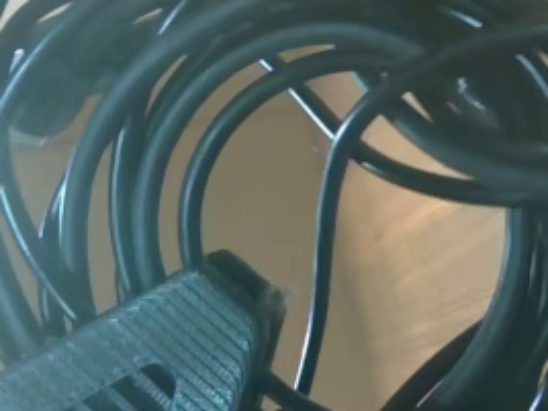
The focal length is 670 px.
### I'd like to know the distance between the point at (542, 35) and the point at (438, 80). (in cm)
Roughly 1.5 cm in a straight line.

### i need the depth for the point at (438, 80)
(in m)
It's 0.086 m away.

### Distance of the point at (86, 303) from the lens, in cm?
Roughly 11.4 cm.

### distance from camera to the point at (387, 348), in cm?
About 76.1 cm.

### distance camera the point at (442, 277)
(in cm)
The point at (442, 277) sits about 49.6 cm away.

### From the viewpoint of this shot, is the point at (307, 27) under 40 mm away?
No

